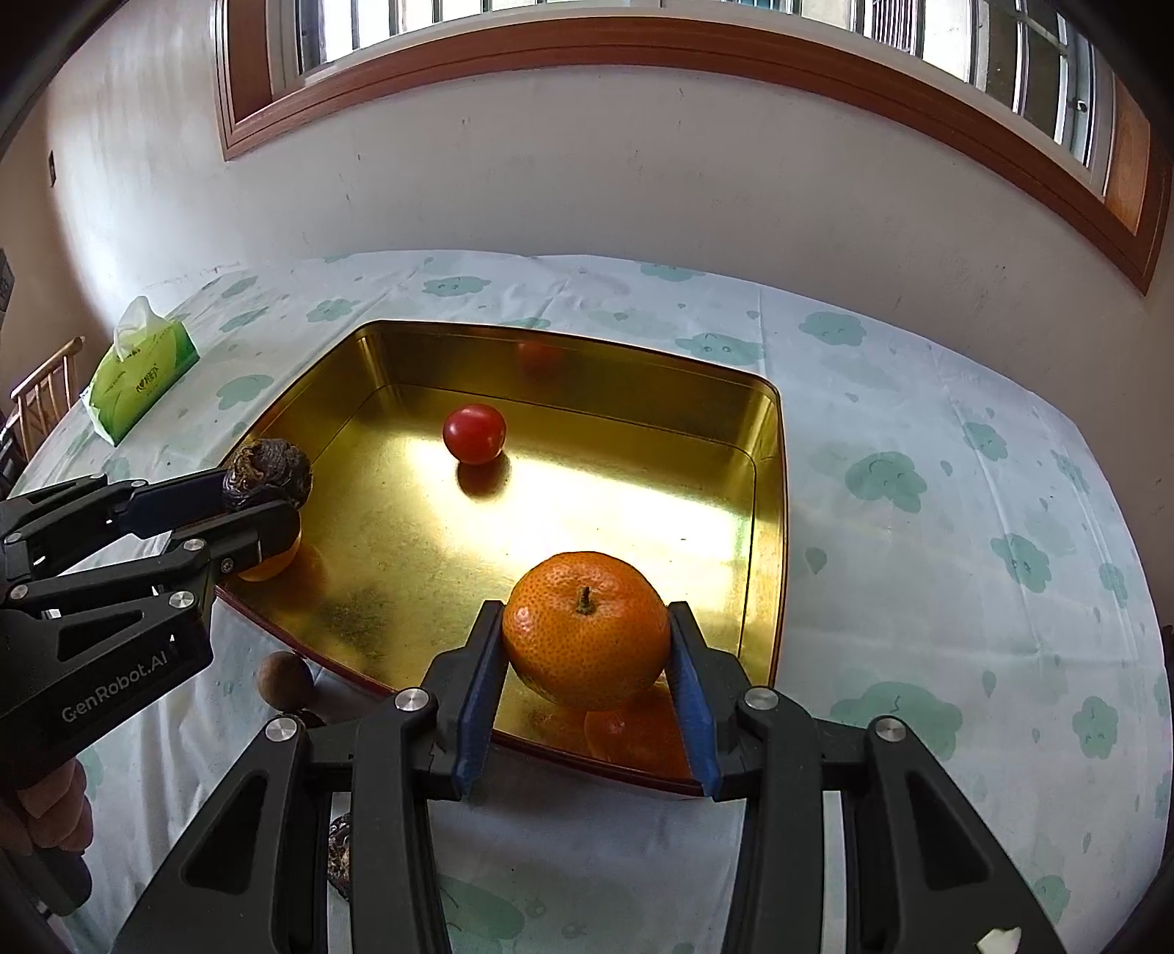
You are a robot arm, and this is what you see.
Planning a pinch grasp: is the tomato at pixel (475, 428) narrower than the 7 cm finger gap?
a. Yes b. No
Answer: a
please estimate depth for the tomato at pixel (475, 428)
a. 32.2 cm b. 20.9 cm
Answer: b
